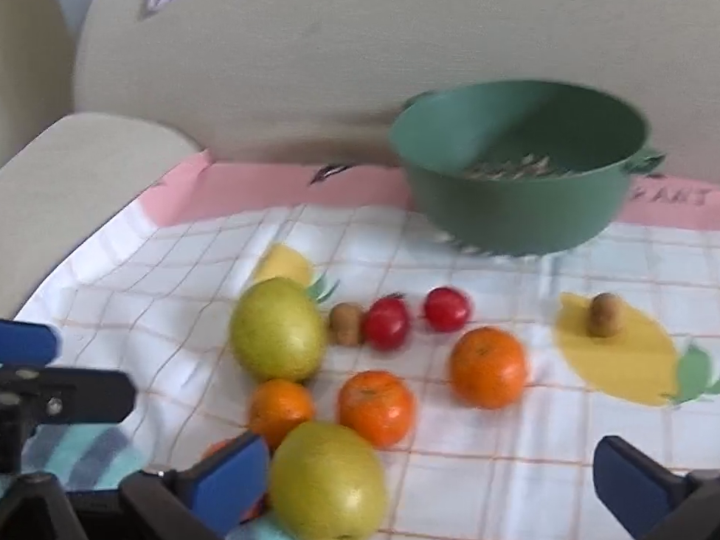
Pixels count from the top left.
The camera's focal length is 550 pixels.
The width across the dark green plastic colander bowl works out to 17 cm.
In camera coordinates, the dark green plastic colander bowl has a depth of 46 cm.
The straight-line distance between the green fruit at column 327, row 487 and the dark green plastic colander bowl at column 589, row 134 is 37 cm.
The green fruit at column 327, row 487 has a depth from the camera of 25 cm.
